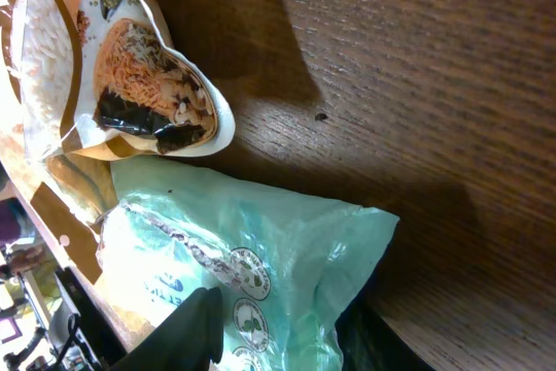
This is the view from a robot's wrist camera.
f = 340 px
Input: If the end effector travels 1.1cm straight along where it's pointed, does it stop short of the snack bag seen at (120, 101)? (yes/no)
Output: Yes
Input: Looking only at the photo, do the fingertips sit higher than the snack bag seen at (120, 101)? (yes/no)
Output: No.
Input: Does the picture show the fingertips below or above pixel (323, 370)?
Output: In the picture, the fingertips are above pixel (323, 370).
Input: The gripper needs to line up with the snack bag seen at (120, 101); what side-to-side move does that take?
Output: 4.2cm left, roughly.
